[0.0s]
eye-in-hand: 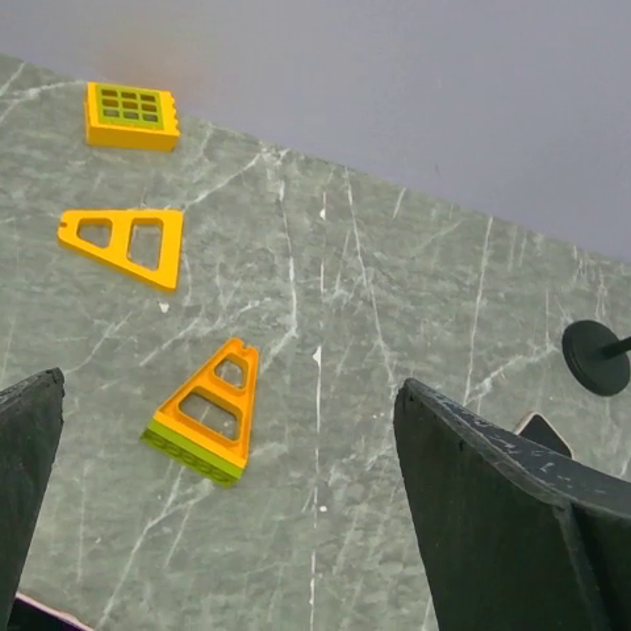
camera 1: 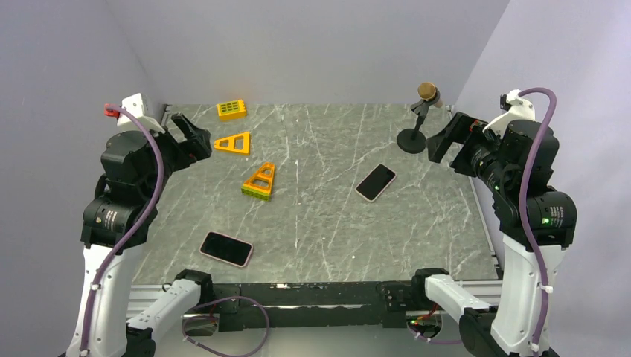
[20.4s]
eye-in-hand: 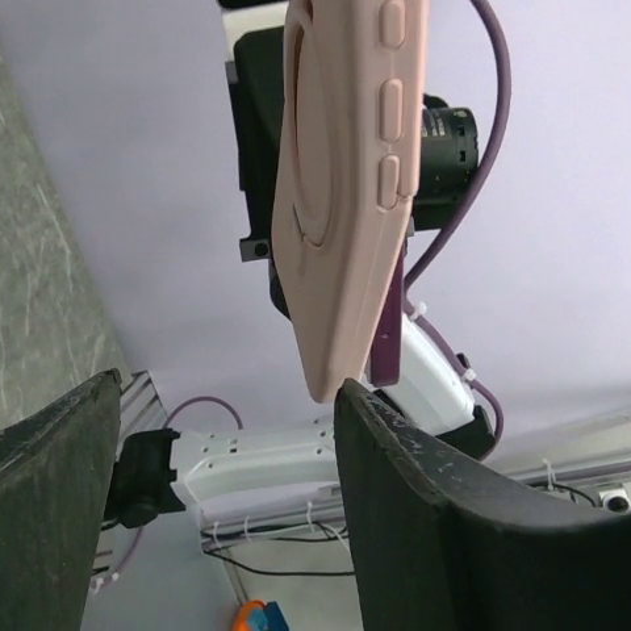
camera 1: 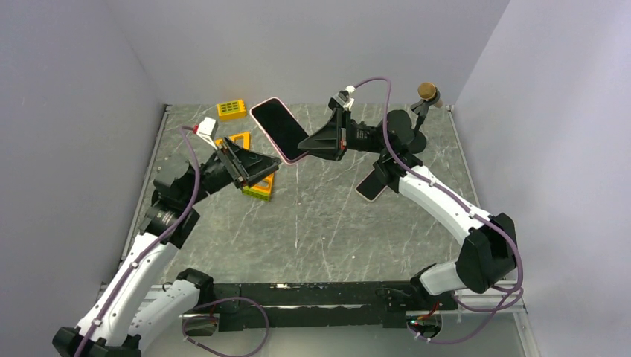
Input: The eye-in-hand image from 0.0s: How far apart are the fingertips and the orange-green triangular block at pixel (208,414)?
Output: 41.7 cm in a straight line.
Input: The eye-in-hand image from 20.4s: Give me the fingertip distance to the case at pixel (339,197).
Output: The fingertips are 6.0 cm from the case at pixel (339,197).
